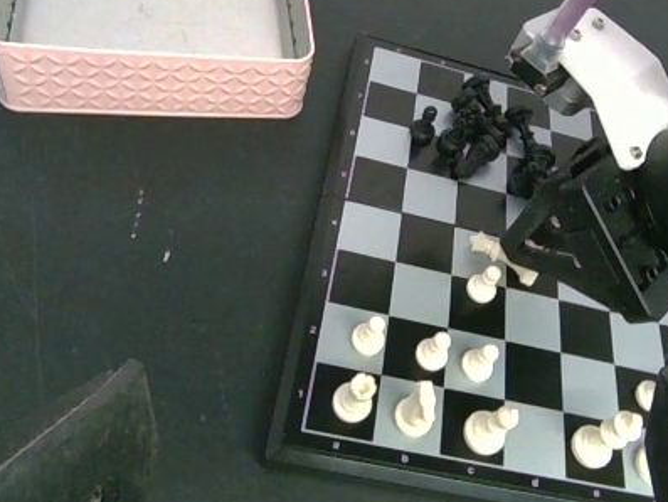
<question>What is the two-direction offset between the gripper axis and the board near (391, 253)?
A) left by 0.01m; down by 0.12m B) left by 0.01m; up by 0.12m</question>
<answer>A) left by 0.01m; down by 0.12m</answer>
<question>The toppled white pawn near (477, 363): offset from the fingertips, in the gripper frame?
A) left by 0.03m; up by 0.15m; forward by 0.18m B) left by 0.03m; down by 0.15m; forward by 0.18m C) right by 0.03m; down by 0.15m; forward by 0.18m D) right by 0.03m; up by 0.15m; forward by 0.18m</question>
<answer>C) right by 0.03m; down by 0.15m; forward by 0.18m</answer>
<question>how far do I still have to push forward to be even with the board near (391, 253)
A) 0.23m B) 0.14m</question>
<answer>A) 0.23m</answer>
